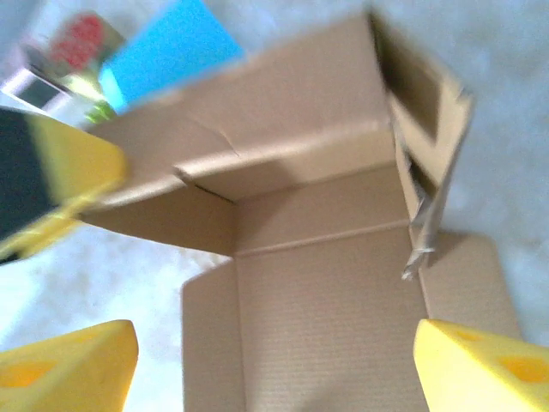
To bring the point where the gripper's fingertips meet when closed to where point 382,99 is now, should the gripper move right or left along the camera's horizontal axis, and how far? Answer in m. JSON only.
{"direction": "right", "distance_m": 0.035}

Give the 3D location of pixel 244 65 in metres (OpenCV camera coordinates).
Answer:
(-0.013, -0.061, 0.142)

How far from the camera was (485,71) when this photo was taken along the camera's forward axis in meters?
0.249

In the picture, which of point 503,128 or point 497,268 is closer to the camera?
point 497,268

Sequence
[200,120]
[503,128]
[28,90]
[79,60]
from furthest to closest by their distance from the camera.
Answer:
[28,90] → [79,60] → [503,128] → [200,120]

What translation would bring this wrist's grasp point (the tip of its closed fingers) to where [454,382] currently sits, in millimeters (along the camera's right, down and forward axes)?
(40, 4, -18)

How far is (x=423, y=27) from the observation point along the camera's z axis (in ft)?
0.912

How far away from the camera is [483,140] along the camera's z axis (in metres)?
0.238

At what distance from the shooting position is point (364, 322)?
237 millimetres

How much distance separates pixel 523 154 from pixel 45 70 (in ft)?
1.680

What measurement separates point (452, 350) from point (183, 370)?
256mm

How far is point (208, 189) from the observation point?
0.265 m

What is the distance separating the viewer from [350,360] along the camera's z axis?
23.4 cm

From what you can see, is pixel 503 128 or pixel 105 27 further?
pixel 105 27

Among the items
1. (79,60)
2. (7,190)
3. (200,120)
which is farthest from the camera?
(79,60)

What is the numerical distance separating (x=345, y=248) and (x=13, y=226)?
0.203 m

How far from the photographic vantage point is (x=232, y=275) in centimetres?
28.7

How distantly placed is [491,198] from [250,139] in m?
0.184

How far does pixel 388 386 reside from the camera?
0.725ft

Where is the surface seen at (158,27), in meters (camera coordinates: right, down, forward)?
(-0.127, -0.199, 0.366)

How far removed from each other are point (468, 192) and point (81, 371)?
244 mm

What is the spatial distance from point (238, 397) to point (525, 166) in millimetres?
263

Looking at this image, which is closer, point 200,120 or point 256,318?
point 200,120

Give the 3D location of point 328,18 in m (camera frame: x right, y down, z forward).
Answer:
(0.051, -0.182, 0.318)

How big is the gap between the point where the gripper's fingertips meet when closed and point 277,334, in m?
0.176

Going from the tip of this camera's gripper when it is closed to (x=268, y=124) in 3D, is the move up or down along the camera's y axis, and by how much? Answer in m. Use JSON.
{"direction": "up", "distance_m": 0.068}

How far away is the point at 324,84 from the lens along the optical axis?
123 mm
